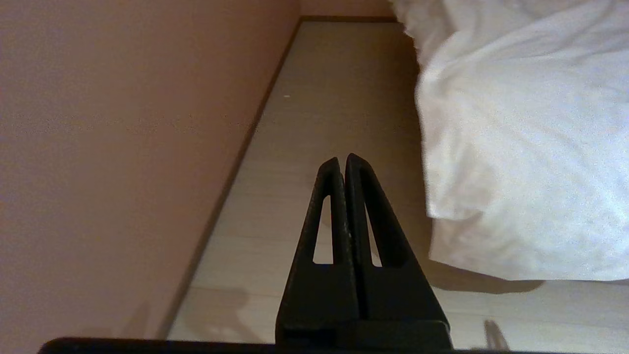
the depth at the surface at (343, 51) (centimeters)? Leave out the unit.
195.4
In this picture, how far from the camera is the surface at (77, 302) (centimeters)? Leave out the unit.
54.1
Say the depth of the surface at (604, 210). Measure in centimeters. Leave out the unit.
54.9
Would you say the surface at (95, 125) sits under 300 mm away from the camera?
No
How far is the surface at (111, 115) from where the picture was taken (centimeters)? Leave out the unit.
58.9
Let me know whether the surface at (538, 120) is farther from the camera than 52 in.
No
